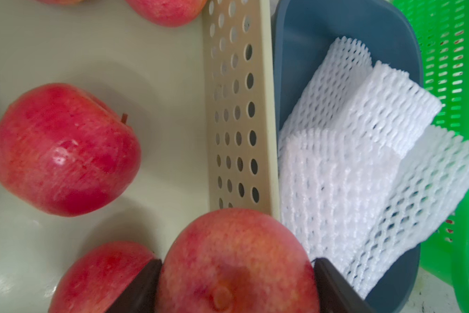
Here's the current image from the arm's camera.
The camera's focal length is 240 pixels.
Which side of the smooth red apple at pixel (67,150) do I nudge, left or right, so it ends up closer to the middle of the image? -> left
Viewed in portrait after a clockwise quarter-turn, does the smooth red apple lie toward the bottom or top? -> top
